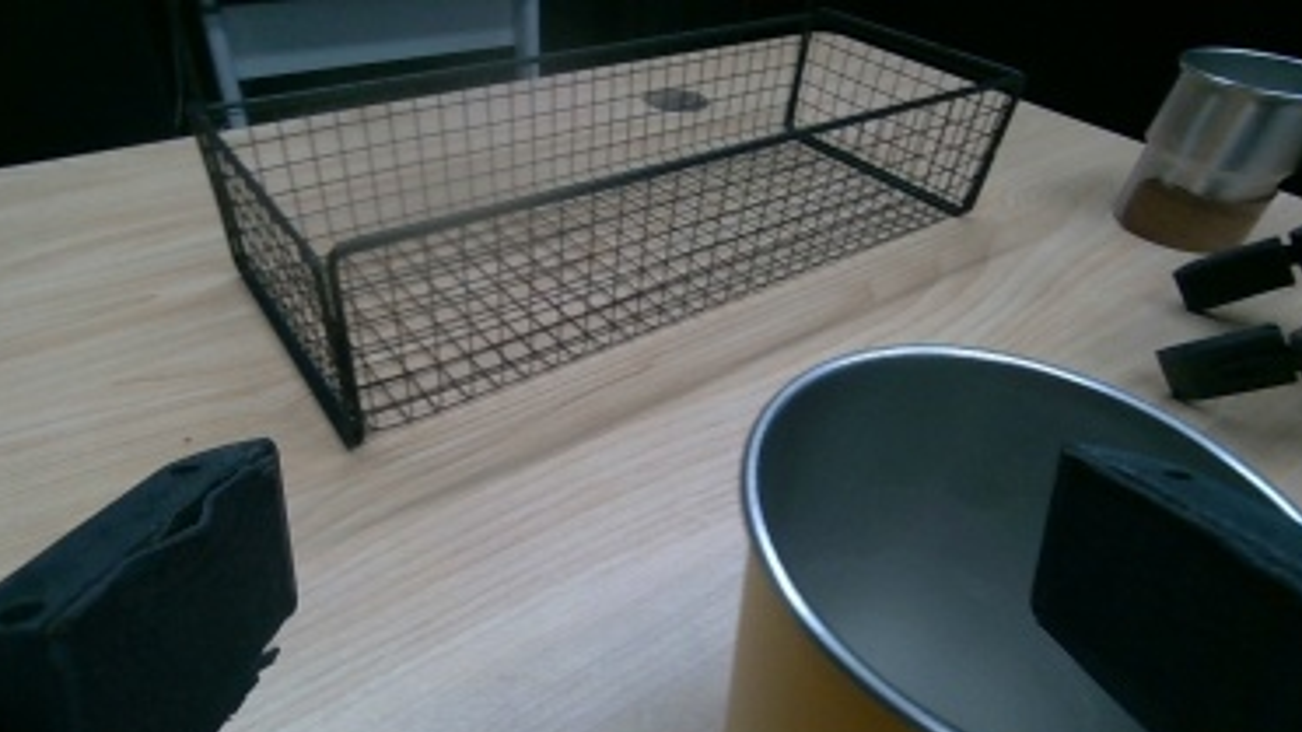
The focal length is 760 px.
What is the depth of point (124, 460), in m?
0.265
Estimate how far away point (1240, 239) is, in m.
0.414
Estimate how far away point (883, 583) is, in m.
0.174
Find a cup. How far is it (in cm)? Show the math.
Location: (1240, 117)
Edge pixels: (1182, 247), (1269, 55)
Apparent size = √((1269 - 1182)² + (247 - 55)²) = 211 px
Real size ≈ 10.9 cm
Distance = focal length · real size / apparent size = 760 · 10.9 / 211 = 39.3 cm
